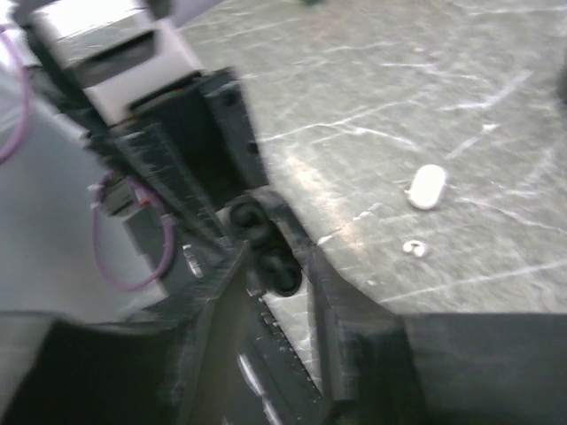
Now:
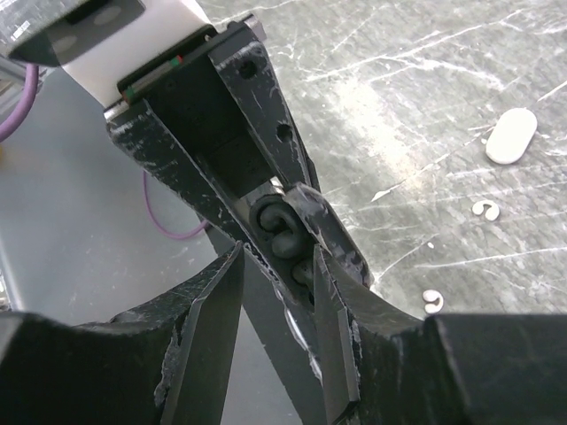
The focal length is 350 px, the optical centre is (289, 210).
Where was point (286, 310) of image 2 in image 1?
[238, 356]
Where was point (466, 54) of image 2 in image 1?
[386, 123]
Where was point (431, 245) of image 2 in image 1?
[370, 283]
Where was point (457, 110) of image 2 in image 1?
[383, 167]
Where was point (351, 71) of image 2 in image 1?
[293, 135]
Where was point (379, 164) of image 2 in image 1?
[321, 212]
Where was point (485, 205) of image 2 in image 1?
[412, 245]
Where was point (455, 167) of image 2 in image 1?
[385, 214]
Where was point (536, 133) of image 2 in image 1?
[445, 184]
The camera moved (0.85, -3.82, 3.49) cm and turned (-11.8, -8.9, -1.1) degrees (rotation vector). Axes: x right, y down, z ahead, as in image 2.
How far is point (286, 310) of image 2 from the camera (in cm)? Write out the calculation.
Same point in image 1: (238, 356)
Lens distortion: small
Corrected for the turn = (238, 356) rotated by (11.8, 8.9, 1.1) degrees = (292, 275)
Shift in y = 275 − 310 = -35 px
Pixels from centre = 275 − 210 = 65 px
Depth = (focal length × move down − pixels from centre × move ahead) / shift = (350 × (-3.82) − 65 × 3.49) / (-35) = (-1337 − 226.85) / (-35) = -1563.85 / (-35) = 44.7 cm
